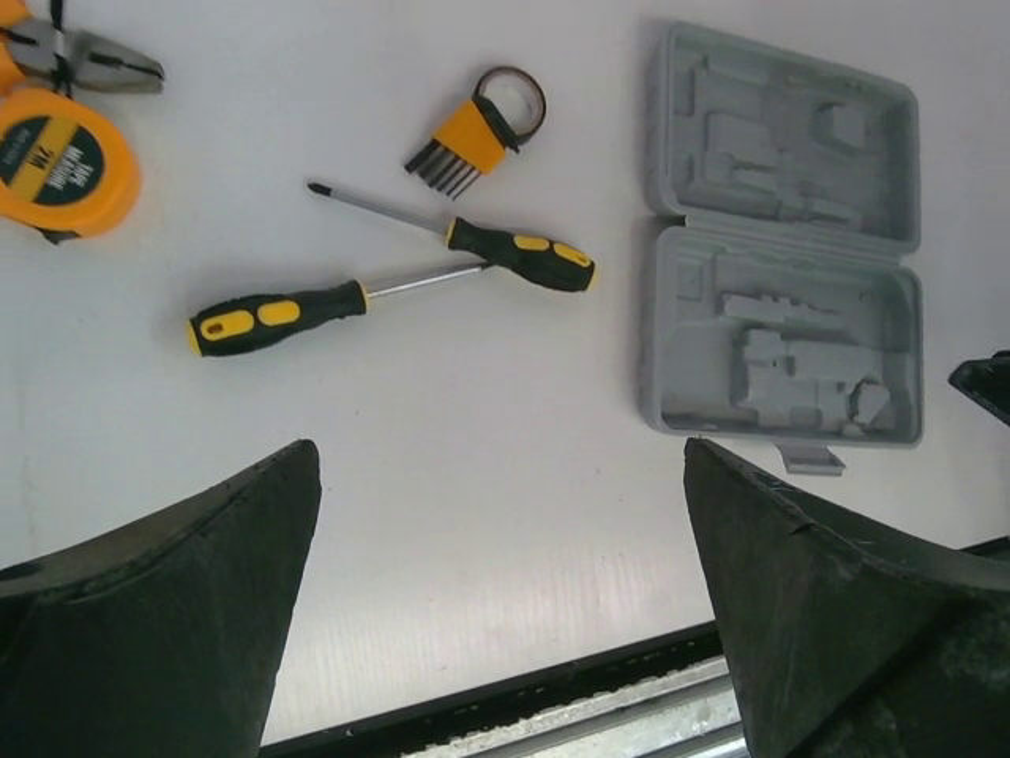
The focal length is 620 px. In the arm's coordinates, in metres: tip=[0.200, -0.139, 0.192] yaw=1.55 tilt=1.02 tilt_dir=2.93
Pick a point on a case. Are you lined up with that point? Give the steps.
Case: at (783, 303)
Spot straight below the gripper: (402, 454)
Offset right in the image: about 0.238 m
Offset up in the image: about 0.092 m
Image right, in the arm's axes = (cos(yaw), sin(yaw)) = (cos(1.55), sin(1.55)) = (0.021, 1.000)
Image up, in the arm's axes = (-sin(yaw), cos(yaw)) = (-1.000, 0.021)
Move = offset right * image right + offset up * image up = 0.238 * (0.021, 1.000) + 0.092 * (-1.000, 0.021) = (-0.087, 0.240) m
Goal = tip + move = (0.200, -0.139) + (-0.087, 0.240) = (0.113, 0.101) m
Distance to move = sqrt((-0.087)^2 + 0.240^2) = 0.255 m
Lined up (within 0.02 m)? 0.255 >= 0.02, so no
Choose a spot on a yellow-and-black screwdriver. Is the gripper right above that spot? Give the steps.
Yellow-and-black screwdriver: at (243, 324)
Spot straight below the gripper: (402, 454)
Offset right in the image: about -0.076 m
Offset up in the image: about 0.059 m
Image right, in the arm's axes = (cos(yaw), sin(yaw)) = (cos(1.55), sin(1.55)) = (0.021, 1.000)
Image up, in the arm's axes = (-sin(yaw), cos(yaw)) = (-1.000, 0.021)
Move = offset right * image right + offset up * image up = -0.076 * (0.021, 1.000) + 0.059 * (-1.000, 0.021) = (-0.061, -0.075) m
Goal = tip + move = (0.200, -0.139) + (-0.061, -0.075) = (0.139, -0.214) m
Distance to move = sqrt((-0.061)^2 + (-0.075)^2) = 0.097 m
Lined up (within 0.02 m)? 0.097 >= 0.02, so no
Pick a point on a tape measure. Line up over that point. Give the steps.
Tape measure: at (68, 165)
Spot straight below the gripper: (402, 454)
Offset right in the image: about -0.151 m
Offset up in the image: about 0.127 m
Image right, in the arm's axes = (cos(yaw), sin(yaw)) = (cos(1.55), sin(1.55)) = (0.021, 1.000)
Image up, in the arm's axes = (-sin(yaw), cos(yaw)) = (-1.000, 0.021)
Move = offset right * image right + offset up * image up = -0.151 * (0.021, 1.000) + 0.127 * (-1.000, 0.021) = (-0.130, -0.148) m
Goal = tip + move = (0.200, -0.139) + (-0.130, -0.148) = (0.070, -0.287) m
Distance to move = sqrt((-0.130)^2 + (-0.148)^2) = 0.197 m
Lined up before the move (within 0.02 m)? 0.197 >= 0.02, so no
